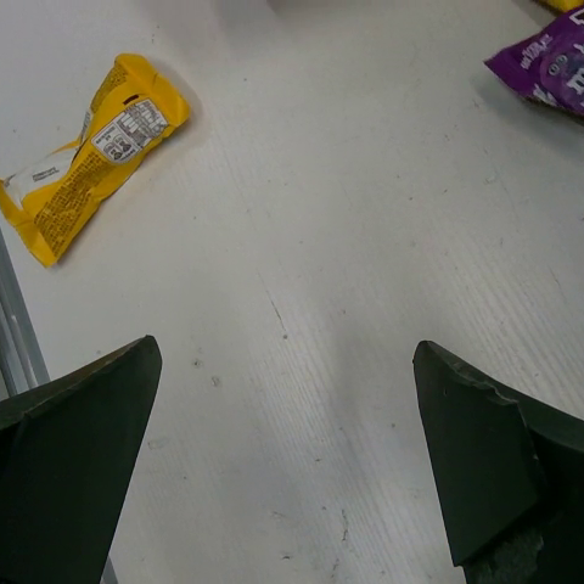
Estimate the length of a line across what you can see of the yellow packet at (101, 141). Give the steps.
Real size ≈ 12.8 cm
Endpoints: (15, 228), (164, 79)
Size in the image = sqrt((164 - 15)^2 + (228 - 79)^2) = 211 px
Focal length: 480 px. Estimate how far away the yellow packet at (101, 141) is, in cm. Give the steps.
Distance = focal length * real size / size in the image = 480 * 12.8 / 211 = 29.1 cm
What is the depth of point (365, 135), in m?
0.256
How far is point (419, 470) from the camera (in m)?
0.234
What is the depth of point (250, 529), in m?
0.255
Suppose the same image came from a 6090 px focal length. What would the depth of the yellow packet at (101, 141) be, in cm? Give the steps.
Distance = focal length * real size / size in the image = 6090 * 12.8 / 211 = 369.4 cm
